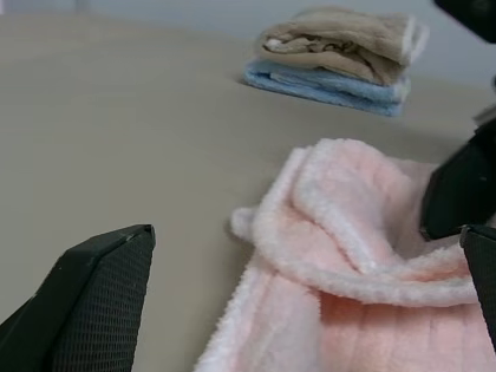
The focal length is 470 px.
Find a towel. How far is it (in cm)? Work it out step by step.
Position in the image: (321, 85)
Edge pixels: (245, 78), (406, 97)
Apparent size = sqrt((406 - 245)^2 + (97 - 78)^2) = 162 px
Real size: about 16.0 cm
Depth = focal length * real size / apparent size = 470 * 16.0 / 162 = 46.4 cm
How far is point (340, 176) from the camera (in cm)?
22.9
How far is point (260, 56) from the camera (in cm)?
45.4
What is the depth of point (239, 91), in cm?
46.0
